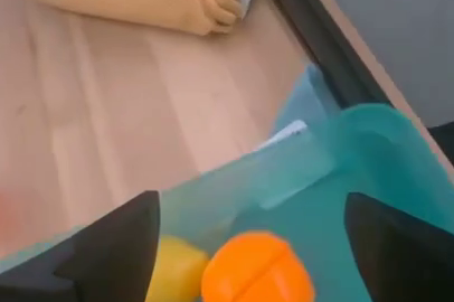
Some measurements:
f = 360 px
How far must the arm move sideways so the gripper is aligned with the orange toy fruit at (257, 288) (cm)? Round it. Answer in JSON. Count left as positive. Answer: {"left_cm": -1}
How far must the arm move sideways so the gripper is aligned with the yellow lemon (cm)? Round it. Answer in JSON. Use signs: + is left. Answer: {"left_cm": 3}
How far away along the pointing direction is the orange toy fruit at (257, 288) from the gripper fingertips (cm)? Round it. Answer in JSON. Answer: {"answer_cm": 3}
Along the approach direction, how far must the gripper still advance to reach the yellow lemon (cm)? Round it. Answer in JSON. Answer: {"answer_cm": 6}
